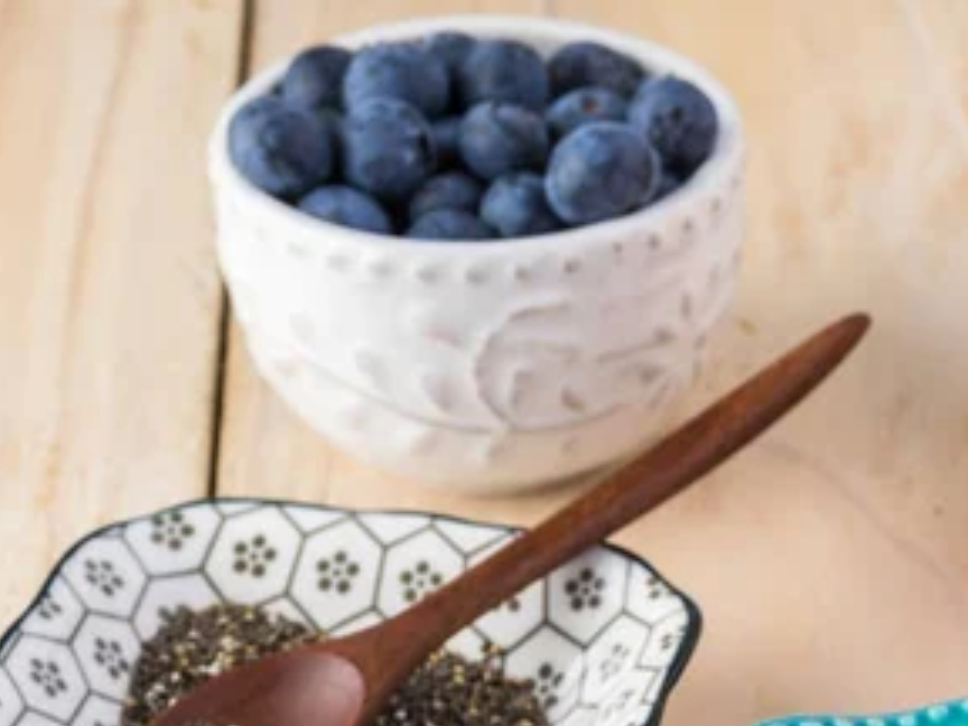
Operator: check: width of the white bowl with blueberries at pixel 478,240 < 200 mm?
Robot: yes
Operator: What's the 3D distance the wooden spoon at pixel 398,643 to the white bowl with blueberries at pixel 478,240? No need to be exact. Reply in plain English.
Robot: ~73 mm
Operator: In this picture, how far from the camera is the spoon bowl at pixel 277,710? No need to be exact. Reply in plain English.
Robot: Approximately 617 mm.
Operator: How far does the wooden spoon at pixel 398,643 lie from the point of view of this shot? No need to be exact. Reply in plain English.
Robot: Somewhere near 620 mm.
